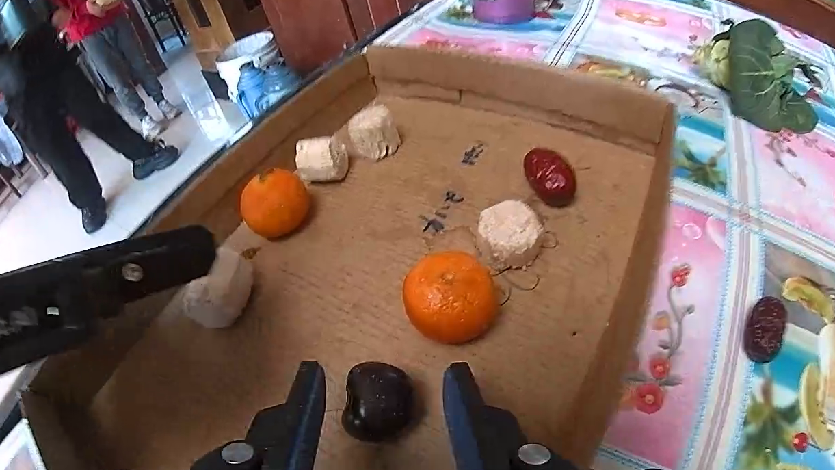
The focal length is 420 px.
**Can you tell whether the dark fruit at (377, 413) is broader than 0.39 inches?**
yes

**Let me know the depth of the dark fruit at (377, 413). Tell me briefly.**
It's roughly 4.9 inches from the lens.

